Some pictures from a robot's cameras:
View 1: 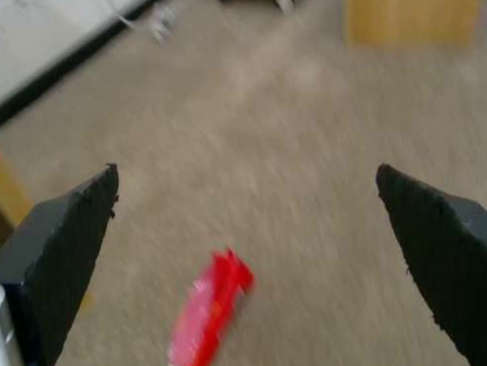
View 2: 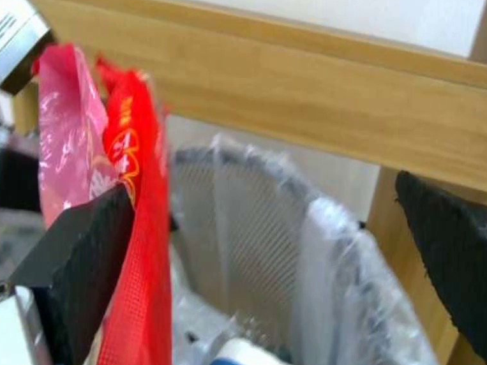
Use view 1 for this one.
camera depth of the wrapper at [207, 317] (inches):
14.0
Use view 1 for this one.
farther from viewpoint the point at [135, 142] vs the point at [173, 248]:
point at [135, 142]
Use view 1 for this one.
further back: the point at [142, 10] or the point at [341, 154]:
point at [142, 10]
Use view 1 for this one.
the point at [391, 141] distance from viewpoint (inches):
20.7
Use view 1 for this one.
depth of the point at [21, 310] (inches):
2.6
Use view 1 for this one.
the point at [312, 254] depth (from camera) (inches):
17.0
